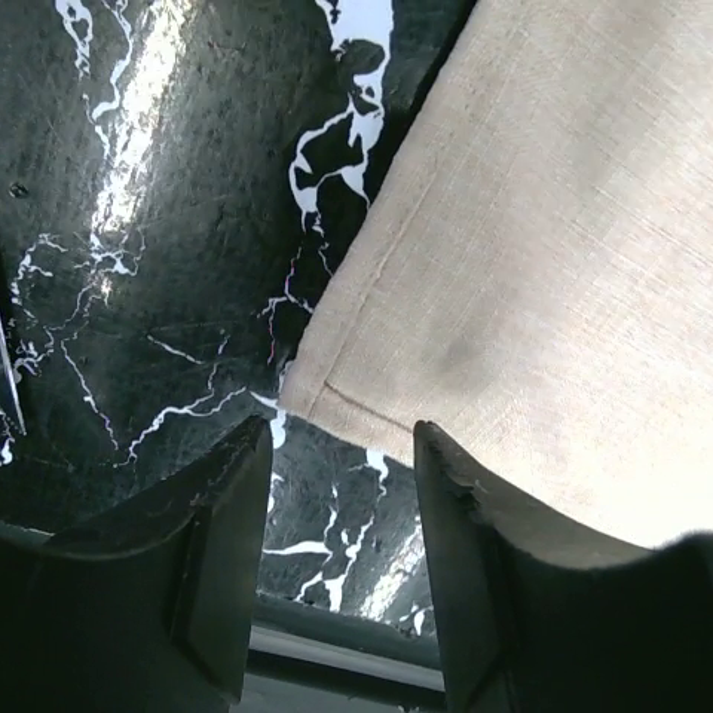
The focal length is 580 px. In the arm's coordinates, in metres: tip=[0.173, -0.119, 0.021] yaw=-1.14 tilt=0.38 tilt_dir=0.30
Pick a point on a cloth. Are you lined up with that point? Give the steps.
Cloth: at (580, 282)
Where the gripper would land: (343, 402)
Gap right in the image ≈ 0.061 m
Gap up in the image ≈ 0.036 m
Image right, in the arm's axes = (cos(yaw), sin(yaw)) = (cos(-1.14), sin(-1.14)) = (0.418, -0.909)
Image up, in the arm's axes = (-sin(yaw), cos(yaw)) = (0.909, 0.418)
Move = gap right × image right + gap up × image up = 0.061 × (0.418, -0.909) + 0.036 × (0.909, 0.418) = (0.058, -0.040) m
New position = tip + move = (0.173, -0.119) + (0.058, -0.040) = (0.231, -0.159) m
Distance to move = √(0.058² + (-0.040)²) = 0.070 m
Lined up (within 0.02 m)? 0.070 ≥ 0.02, so no
